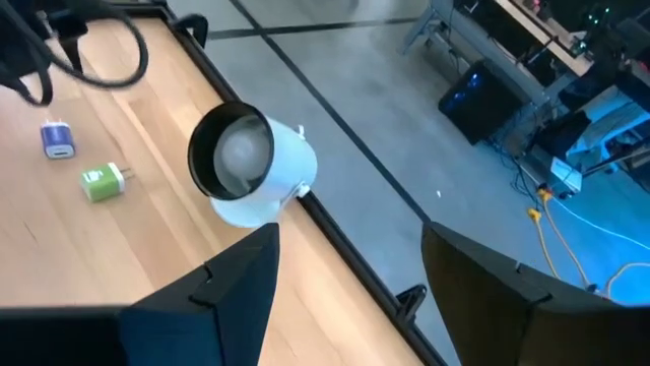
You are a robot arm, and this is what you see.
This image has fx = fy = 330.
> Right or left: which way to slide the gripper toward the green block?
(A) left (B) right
A
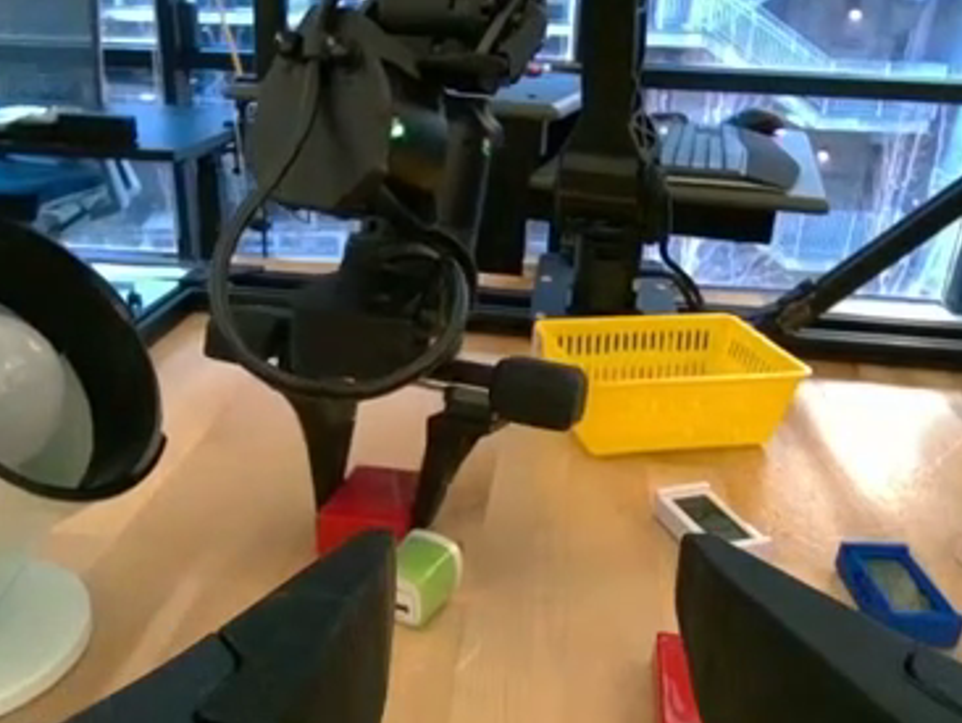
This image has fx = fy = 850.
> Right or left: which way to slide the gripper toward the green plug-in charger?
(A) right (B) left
B
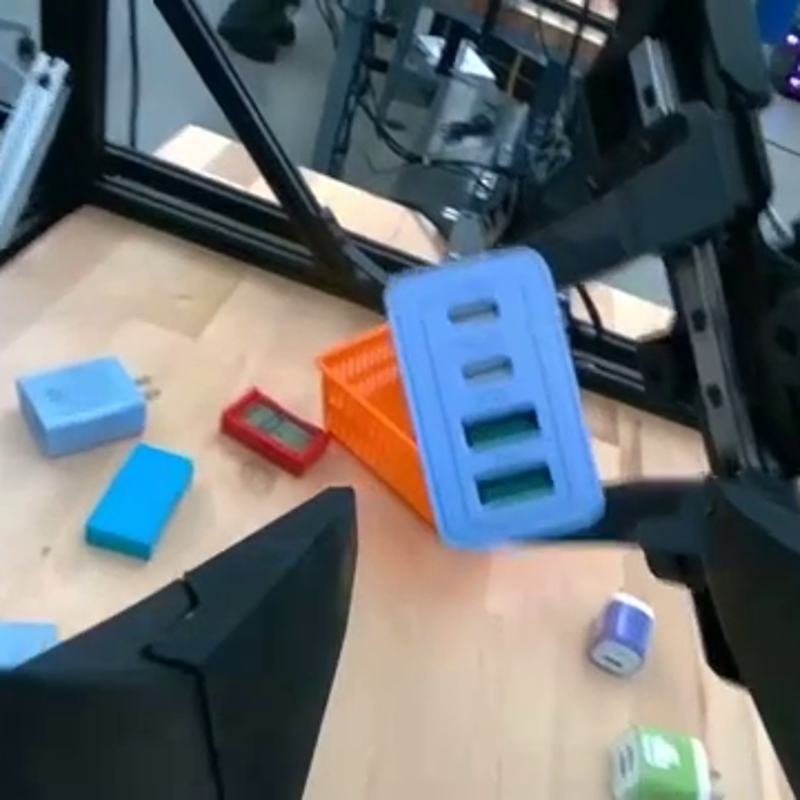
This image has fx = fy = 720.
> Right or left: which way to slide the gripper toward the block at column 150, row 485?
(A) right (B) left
B
